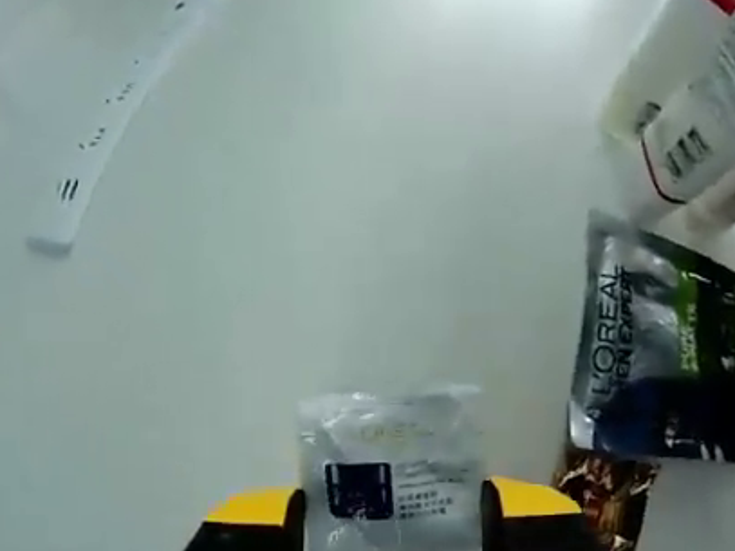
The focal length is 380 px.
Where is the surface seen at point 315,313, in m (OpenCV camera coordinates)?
(-0.022, 0.016, 0.161)

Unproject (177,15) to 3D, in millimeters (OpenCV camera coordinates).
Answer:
(-165, -234, 247)

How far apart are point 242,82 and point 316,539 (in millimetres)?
241

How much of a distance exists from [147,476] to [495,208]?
211 mm

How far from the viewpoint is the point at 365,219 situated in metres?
0.173

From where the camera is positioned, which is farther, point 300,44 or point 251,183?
point 300,44

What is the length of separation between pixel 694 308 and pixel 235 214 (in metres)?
0.248

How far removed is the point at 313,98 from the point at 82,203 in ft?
0.517

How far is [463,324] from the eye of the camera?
15.7 cm

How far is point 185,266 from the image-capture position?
171 millimetres

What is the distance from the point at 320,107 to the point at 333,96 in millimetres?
11

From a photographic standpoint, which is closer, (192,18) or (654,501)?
(654,501)

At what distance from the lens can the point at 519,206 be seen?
173 mm

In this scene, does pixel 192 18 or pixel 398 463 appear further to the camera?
pixel 192 18

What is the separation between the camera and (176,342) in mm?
160

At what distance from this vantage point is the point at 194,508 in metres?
0.136

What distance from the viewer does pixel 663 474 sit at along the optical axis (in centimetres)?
12.8

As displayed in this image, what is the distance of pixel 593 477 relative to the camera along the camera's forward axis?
0.431 feet

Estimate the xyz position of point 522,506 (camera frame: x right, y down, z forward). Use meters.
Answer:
(0.039, 0.057, 0.077)

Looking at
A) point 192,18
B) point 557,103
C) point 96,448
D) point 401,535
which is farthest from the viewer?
point 192,18

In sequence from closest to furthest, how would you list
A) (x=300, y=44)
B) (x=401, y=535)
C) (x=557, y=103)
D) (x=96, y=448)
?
(x=401, y=535) < (x=96, y=448) < (x=557, y=103) < (x=300, y=44)

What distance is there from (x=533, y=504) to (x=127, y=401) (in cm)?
17.7

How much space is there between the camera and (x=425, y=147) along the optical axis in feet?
0.607
